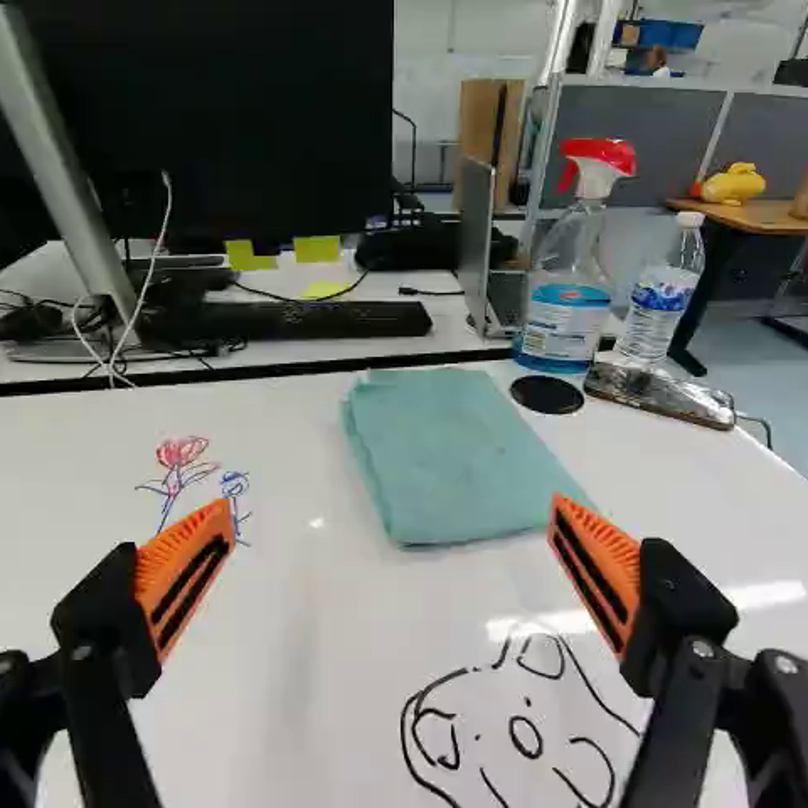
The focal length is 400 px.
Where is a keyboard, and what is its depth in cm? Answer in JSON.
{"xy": [379, 318], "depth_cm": 63.7}
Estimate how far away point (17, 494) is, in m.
0.380
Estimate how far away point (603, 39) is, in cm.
227.7
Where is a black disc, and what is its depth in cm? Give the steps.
Position in the image: (544, 394)
Edges: (512, 394), (581, 394)
Apparent size = 581 − 512 = 69 px
Actual size ≈ 8.8 cm
Depth = focal length × actual size ÷ apparent size = 400 × 8.8 ÷ 69 = 51.0 cm
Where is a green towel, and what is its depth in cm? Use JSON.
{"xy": [455, 467], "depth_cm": 38.9}
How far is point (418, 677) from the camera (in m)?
0.254
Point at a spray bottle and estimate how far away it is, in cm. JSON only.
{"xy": [566, 302], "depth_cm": 49.8}
